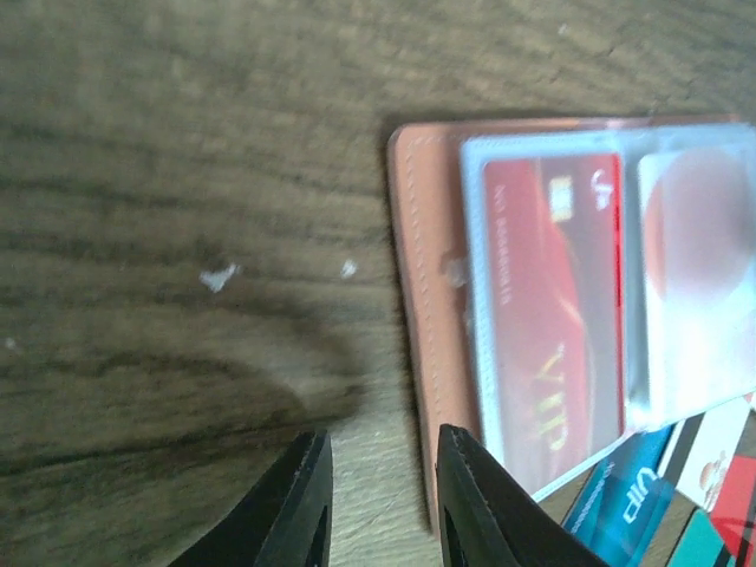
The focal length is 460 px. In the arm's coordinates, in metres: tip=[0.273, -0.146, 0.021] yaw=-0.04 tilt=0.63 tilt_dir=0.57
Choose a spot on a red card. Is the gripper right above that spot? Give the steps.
Red card: pixel (552, 206)
Where the gripper would land: (356, 433)
Error right in the picture ≈ 0.048 m
Error up in the picture ≈ 0.053 m
Picture right, in the arm's axes = (cos(yaw), sin(yaw)) = (cos(-0.04), sin(-0.04)) = (0.999, -0.040)
Picture up, in the arm's axes = (-sin(yaw), cos(yaw)) = (0.040, 0.999)
Move = error right · picture right + error up · picture up = 0.048 · (0.999, -0.040) + 0.053 · (0.040, 0.999) = (0.050, 0.051) m
Goal = tip + move = (0.273, -0.146) + (0.050, 0.051) = (0.323, -0.095) m
Distance to move = √(0.050² + 0.051²) = 0.071 m
Lined up (within 0.02 m)? 0.071 ≥ 0.02, so no
